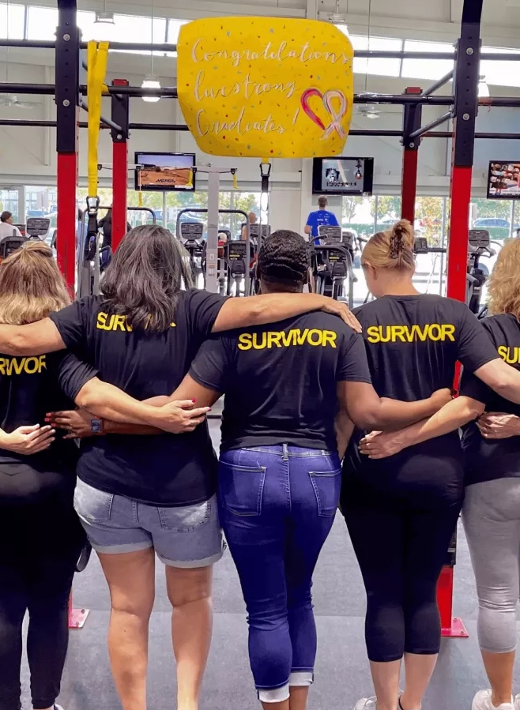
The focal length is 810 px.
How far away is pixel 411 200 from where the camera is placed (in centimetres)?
418

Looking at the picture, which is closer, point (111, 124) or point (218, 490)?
point (218, 490)

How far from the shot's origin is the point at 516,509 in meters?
2.46

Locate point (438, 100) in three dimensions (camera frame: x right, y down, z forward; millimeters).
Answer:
(784, -1115, 3520)

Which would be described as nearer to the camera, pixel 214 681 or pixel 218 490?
pixel 218 490

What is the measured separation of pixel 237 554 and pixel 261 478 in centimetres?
25

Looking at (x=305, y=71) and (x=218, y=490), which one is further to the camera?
(x=305, y=71)

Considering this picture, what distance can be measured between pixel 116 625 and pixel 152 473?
51cm

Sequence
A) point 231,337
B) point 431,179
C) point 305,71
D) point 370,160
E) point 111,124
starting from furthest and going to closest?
point 431,179
point 370,160
point 111,124
point 305,71
point 231,337

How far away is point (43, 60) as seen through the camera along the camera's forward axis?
51.5ft

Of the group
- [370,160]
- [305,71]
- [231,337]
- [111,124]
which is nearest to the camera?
[231,337]

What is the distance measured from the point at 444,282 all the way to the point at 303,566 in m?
12.9

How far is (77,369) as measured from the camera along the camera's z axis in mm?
2317

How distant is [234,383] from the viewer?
7.50 feet

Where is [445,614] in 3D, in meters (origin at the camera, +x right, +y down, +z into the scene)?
(0.74, 1.03, 3.28)

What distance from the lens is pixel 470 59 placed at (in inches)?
121

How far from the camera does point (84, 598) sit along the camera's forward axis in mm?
3653

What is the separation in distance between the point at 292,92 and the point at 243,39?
0.25 meters

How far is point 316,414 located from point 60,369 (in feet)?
2.44

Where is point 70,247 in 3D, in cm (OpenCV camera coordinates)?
(-75, -42, 318)

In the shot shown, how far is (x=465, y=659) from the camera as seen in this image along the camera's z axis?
313 cm

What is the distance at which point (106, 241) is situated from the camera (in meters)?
9.08

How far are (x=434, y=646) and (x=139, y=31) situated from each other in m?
15.0
